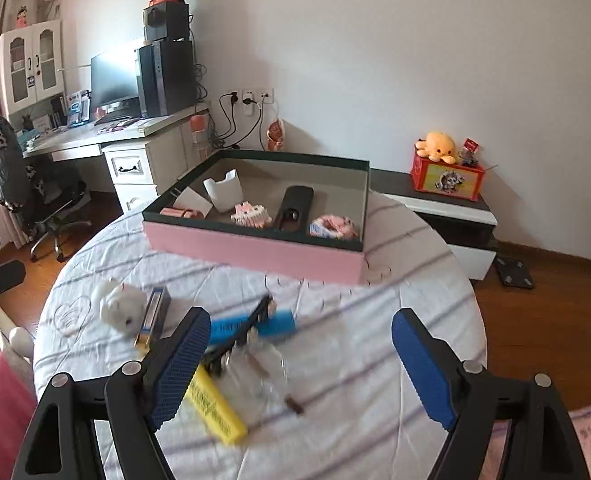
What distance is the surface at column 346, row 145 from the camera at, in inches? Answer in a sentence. The surface at column 346, row 145 appears at a camera distance of 53.2 inches.
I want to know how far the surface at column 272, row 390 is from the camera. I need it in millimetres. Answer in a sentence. Measured from the camera, the surface at column 272, row 390 is 204 millimetres away.
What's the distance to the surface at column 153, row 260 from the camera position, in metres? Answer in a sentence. The surface at column 153, row 260 sits 0.334 metres from the camera.
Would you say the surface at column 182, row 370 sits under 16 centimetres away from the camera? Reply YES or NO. YES
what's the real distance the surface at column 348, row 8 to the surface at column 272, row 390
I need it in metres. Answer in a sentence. The distance separating the surface at column 348, row 8 and the surface at column 272, row 390 is roughly 1.426 metres.
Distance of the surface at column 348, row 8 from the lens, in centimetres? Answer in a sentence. The estimated depth of the surface at column 348, row 8 from the camera is 93.6 centimetres.
